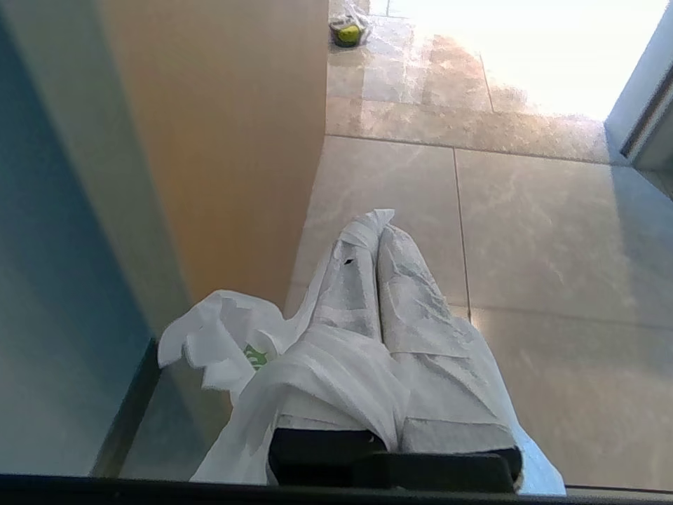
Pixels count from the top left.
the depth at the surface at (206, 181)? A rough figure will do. 41 cm
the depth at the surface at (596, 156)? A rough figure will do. 142 cm
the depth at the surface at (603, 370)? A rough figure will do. 90 cm
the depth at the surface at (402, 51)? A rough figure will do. 190 cm
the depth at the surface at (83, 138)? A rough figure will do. 29 cm
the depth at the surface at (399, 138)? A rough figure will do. 144 cm
